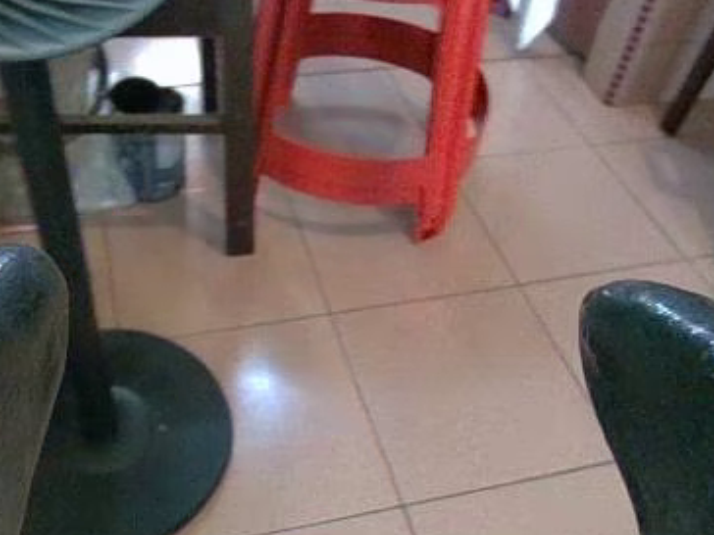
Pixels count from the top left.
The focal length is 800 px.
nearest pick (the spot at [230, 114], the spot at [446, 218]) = spot at [230, 114]
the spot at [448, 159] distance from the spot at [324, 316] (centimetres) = 26
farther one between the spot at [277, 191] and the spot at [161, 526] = spot at [277, 191]
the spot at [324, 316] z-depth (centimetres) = 104
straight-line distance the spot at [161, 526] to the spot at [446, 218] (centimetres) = 57
